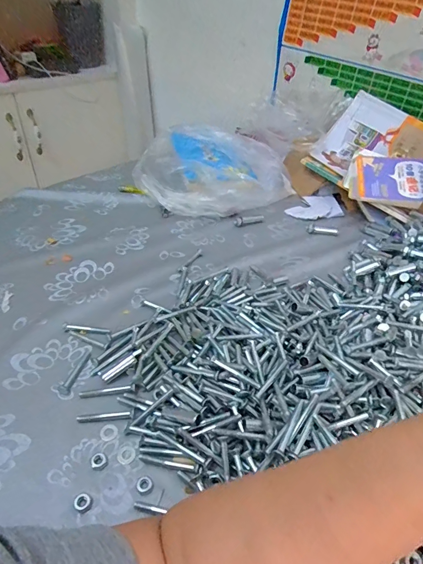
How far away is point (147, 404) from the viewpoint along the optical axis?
377mm

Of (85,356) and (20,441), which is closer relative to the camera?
(20,441)

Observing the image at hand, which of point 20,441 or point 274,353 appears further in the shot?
point 274,353

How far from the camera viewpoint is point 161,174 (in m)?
0.745

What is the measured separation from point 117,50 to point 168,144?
783 mm

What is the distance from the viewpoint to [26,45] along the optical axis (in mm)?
1322

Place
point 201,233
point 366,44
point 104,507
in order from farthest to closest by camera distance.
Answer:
point 366,44 → point 201,233 → point 104,507

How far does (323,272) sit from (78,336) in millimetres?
348

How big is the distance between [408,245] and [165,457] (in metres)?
0.444

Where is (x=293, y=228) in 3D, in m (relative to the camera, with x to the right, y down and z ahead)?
(0.143, -0.092, 0.658)

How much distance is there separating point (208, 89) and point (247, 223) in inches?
34.97

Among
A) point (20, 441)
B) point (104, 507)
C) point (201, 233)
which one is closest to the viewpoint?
point (104, 507)

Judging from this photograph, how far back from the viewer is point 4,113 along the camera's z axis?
1148 millimetres

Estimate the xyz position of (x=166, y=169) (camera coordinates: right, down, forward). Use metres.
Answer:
(-0.089, -0.221, 0.745)

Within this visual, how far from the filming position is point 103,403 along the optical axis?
38.2 cm

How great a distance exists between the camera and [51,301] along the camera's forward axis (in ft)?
1.609

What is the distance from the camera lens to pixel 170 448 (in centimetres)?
34.7

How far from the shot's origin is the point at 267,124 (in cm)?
79.5

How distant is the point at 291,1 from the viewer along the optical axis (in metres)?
0.831

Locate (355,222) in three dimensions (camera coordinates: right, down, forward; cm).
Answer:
(25.3, -10.5, 66.5)

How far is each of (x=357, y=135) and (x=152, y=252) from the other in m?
0.480

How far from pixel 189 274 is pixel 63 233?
0.226 m

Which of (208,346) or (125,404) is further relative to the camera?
(208,346)
